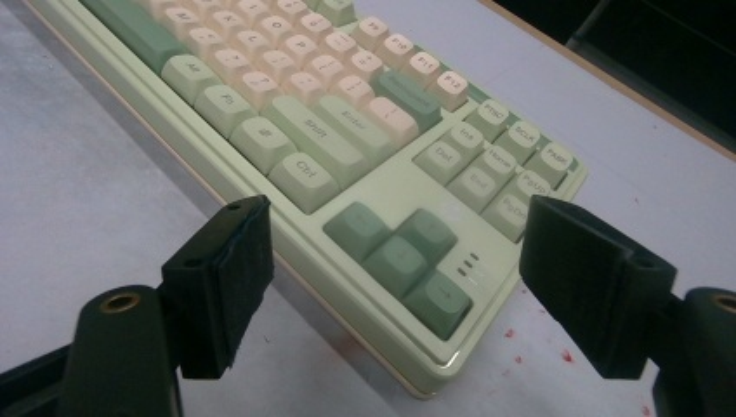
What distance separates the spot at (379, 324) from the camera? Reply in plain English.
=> Seen from the camera, the spot at (379, 324) lies at a depth of 124 millimetres.
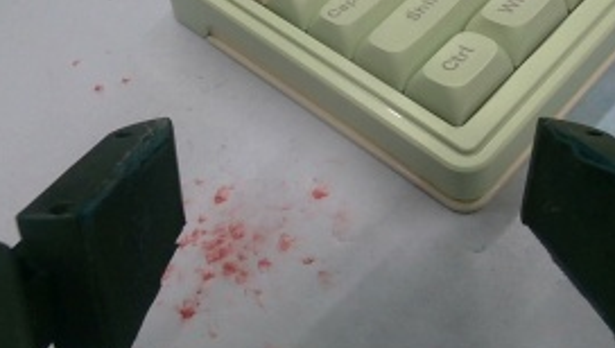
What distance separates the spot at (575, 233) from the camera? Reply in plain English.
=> Seen from the camera, the spot at (575, 233) lies at a depth of 86 millimetres.
